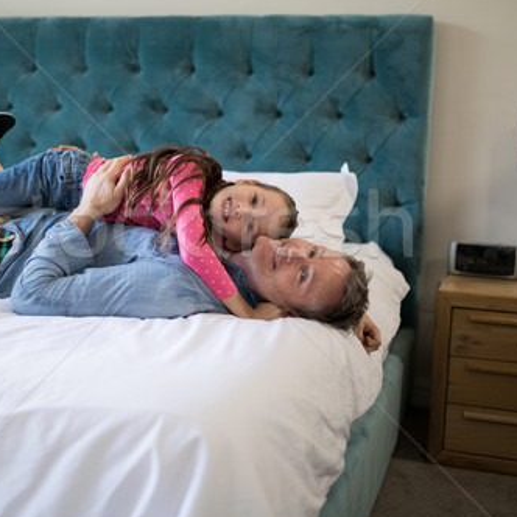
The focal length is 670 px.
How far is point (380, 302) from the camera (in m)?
2.02
